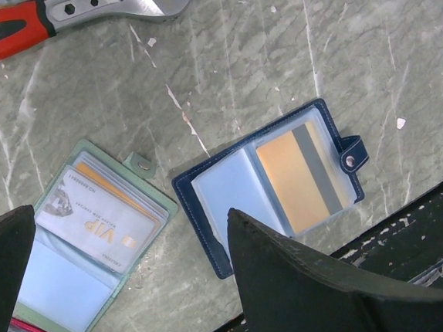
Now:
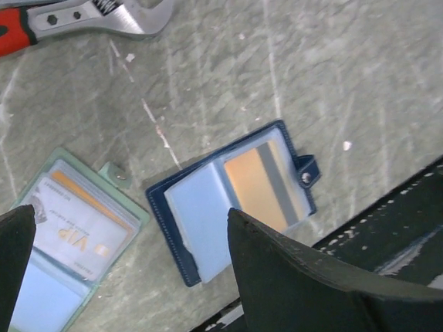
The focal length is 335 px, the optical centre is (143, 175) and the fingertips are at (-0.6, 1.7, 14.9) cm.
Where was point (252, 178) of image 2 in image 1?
[287, 164]
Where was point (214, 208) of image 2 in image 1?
[246, 196]
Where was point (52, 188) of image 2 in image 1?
[76, 181]
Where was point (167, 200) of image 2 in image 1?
[195, 189]
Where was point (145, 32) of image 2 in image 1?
[166, 14]
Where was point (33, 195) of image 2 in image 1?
[58, 188]
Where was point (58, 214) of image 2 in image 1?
[83, 206]
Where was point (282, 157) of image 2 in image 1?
[321, 140]
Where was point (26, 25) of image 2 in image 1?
[44, 17]
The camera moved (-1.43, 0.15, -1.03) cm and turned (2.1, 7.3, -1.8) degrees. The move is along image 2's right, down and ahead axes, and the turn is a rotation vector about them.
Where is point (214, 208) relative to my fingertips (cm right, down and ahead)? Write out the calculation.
Same point in image 1: (246, 196)
Lens distortion: small
With the camera's turn undone = (246, 196) rotated by (-2.1, -7.3, 1.8) degrees = (200, 210)
Parallax in x = 200 - 214 = -14 px
Pixels from centre = 200 - 143 = 57 px
Depth = (focal length * move right - pixels from centre * move ahead) / parallax = (335 * (-1.43) - 57 * (-1.03)) / (-14) = (-479.05 - (-58.71)) / (-14) = -420.34 / (-14) = 30.0 cm
Right of the camera = (x - centre x) * depth / focal length = (214 - 143) * 30.0 / 335 = 6.4 cm
Down from the camera = (y - centre y) * depth / focal length = (208 - 175) * 30.0 / 335 = 3.0 cm
From the fingertips = (right, down, depth) - fingertips = (6.4, 3.0, 30.0) - (-0.6, 1.7, 14.9) = (7.0, 1.3, 15.1) cm
Between the fingers? no
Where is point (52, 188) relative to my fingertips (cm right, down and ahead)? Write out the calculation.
Same point in image 1: (76, 181)
Lens distortion: small
With the camera's turn undone = (76, 181) rotated by (-2.1, -7.3, 1.8) degrees = (30, 191)
Parallax in x = 30 - 52 = -22 px
Pixels from centre = 30 - 143 = -113 px
Depth = (focal length * move right - pixels from centre * move ahead) / parallax = (335 * (-1.43) - (-113) * (-1.03)) / (-22) = (-479.05 - 116.39) / (-22) = -595.44 / (-22) = 27.1 cm
Right of the camera = (x - centre x) * depth / focal length = (52 - 143) * 27.1 / 335 = -7.4 cm
Down from the camera = (y - centre y) * depth / focal length = (188 - 175) * 27.1 / 335 = 1.1 cm
From the fingertips = (right, down, depth) - fingertips = (-7.4, 1.1, 27.1) - (-0.6, 1.7, 14.9) = (-6.8, -0.6, 12.2) cm
Between the fingers? no
